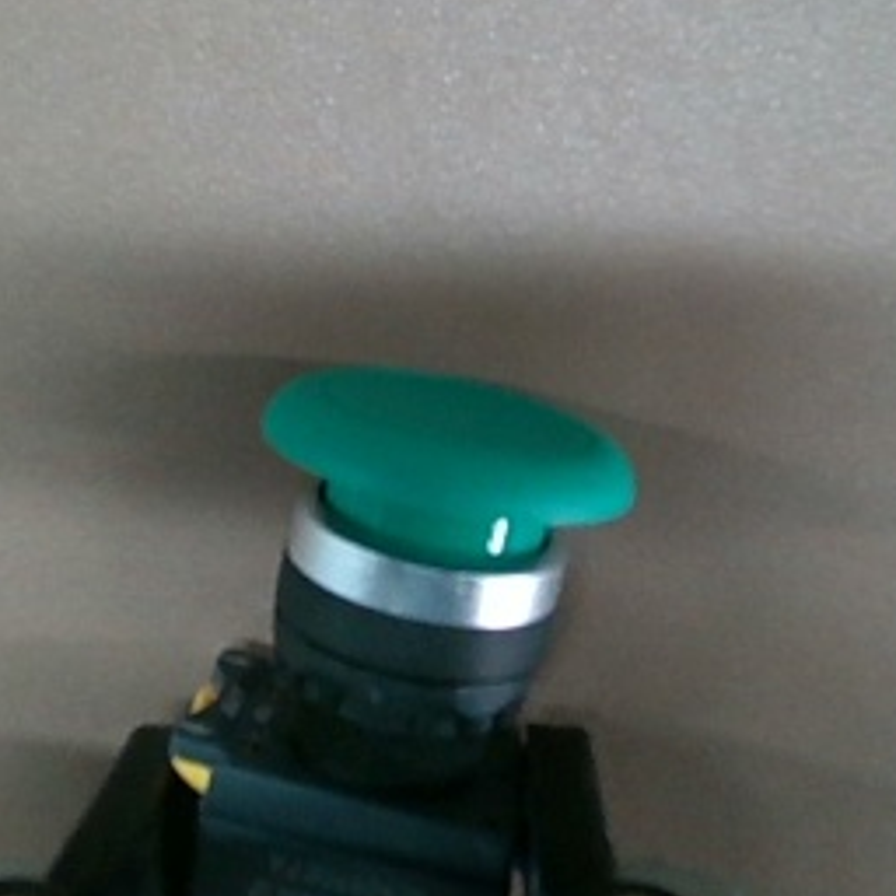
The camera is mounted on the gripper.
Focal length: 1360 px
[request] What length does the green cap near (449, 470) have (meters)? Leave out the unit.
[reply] 0.037
